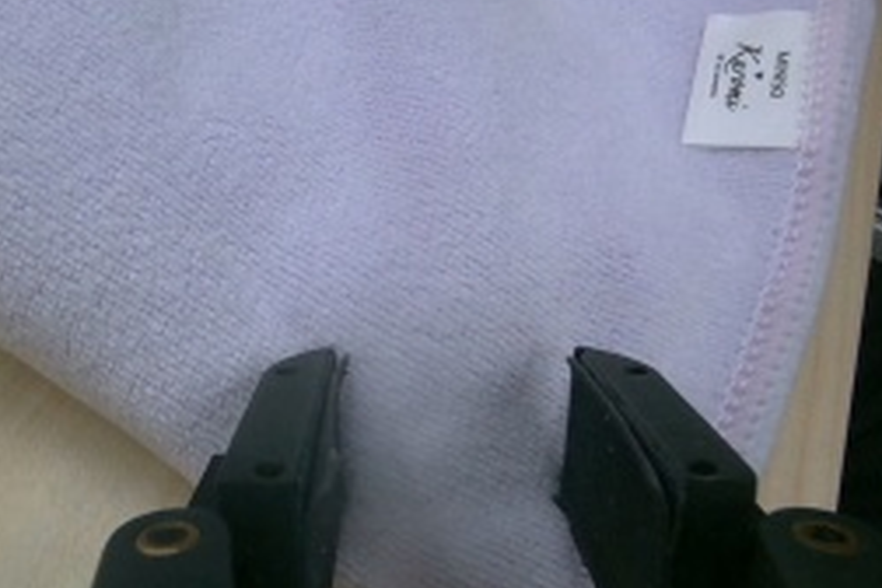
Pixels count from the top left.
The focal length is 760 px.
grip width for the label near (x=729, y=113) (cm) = 2.6
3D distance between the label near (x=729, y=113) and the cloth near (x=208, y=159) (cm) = 11.9
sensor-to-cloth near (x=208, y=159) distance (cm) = 11.4
